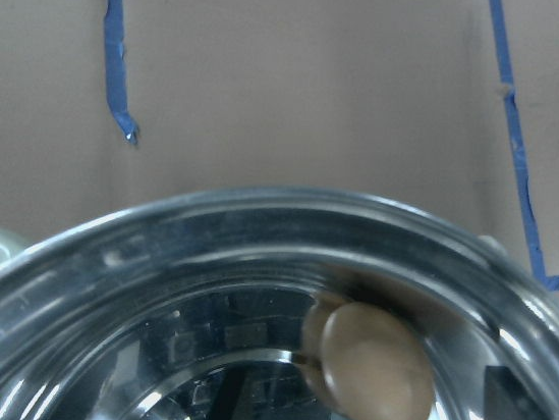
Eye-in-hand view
Determine whether the brown egg at (374, 360) is wider than 0.11 m. (Y/N)
N

